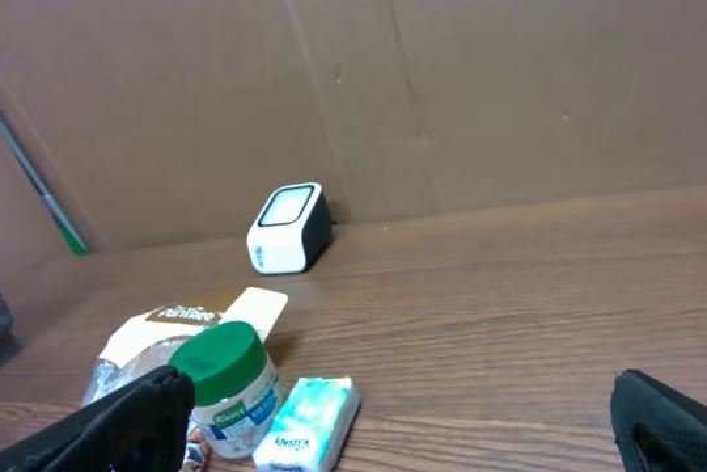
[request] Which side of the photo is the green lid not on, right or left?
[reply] right
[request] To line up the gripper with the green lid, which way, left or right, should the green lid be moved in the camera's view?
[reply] right
